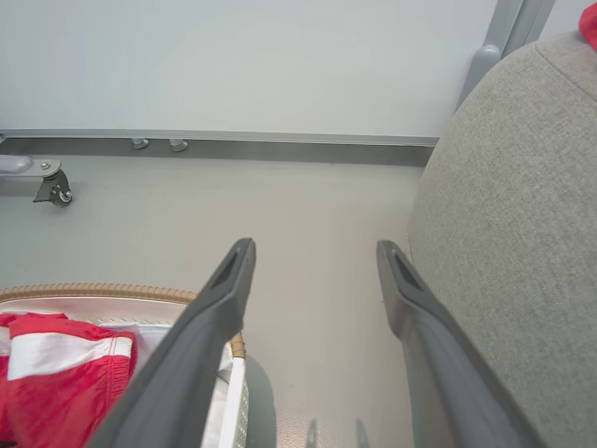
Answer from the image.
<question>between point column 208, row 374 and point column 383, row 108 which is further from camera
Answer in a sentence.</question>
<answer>Comparing how far point column 208, row 374 and point column 383, row 108 are from the camera, the farther is point column 383, row 108.</answer>
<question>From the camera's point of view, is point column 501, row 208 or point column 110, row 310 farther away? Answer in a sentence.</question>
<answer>Of point column 110, row 310 and point column 501, row 208, the more distant from the viewpoint is point column 110, row 310.</answer>
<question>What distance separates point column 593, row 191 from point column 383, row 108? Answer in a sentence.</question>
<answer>Point column 383, row 108 lies at a distance from point column 593, row 191 of about 434 millimeters.</answer>
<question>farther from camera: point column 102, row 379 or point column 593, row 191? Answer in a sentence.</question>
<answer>Of the two, point column 102, row 379 and point column 593, row 191, the farther is point column 102, row 379.</answer>
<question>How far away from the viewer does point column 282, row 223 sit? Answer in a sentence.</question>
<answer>Judging by eye, point column 282, row 223 is 525 millimeters from the camera.</answer>
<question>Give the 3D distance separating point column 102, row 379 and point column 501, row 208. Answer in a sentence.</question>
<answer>Between point column 102, row 379 and point column 501, row 208, the distance is 336 millimeters.</answer>
